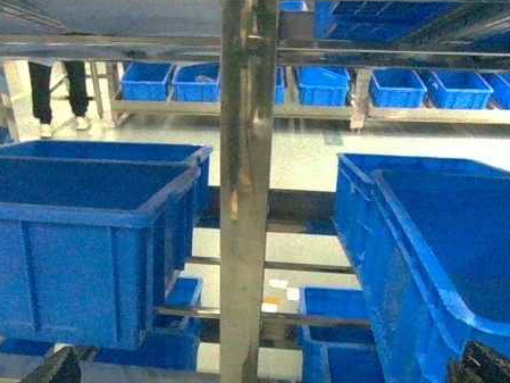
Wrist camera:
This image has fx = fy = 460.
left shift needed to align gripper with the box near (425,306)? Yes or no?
No.
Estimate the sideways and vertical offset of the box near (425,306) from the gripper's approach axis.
Right by 15.3 cm; down by 16.5 cm.
